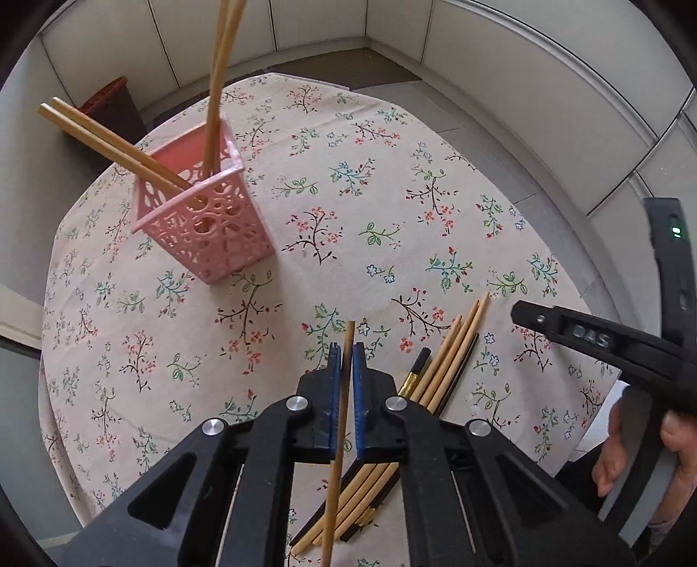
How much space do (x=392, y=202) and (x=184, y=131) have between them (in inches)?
11.66

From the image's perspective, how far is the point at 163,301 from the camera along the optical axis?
0.20 metres

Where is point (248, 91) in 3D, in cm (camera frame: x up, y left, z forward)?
(28.3, 14.7, 29.7)

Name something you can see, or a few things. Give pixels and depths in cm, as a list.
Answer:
- pink basket (209, 231): 15.7 cm

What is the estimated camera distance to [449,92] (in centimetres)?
70.3

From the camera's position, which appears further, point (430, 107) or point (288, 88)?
point (430, 107)

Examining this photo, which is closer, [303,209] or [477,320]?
[477,320]

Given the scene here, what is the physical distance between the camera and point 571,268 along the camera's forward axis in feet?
1.70

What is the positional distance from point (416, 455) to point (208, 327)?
0.637 ft

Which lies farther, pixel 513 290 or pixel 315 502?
pixel 513 290

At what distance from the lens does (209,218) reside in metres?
0.15

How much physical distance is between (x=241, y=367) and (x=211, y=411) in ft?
0.15

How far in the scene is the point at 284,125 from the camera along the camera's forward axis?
0.28 metres

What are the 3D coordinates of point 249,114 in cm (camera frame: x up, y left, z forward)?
(22.5, 12.9, 28.3)

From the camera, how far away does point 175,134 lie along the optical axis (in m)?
0.27

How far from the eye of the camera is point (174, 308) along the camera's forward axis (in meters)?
0.20

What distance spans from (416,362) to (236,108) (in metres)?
0.37

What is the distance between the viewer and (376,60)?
0.83 meters
